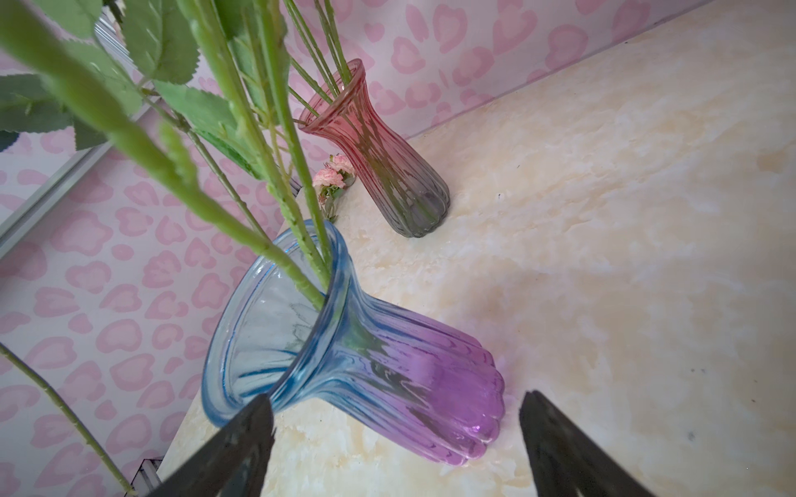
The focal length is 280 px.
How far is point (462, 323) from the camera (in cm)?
31.4
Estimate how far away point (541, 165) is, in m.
0.357
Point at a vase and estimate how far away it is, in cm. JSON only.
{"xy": [410, 375], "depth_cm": 17.2}
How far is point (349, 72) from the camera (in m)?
0.294
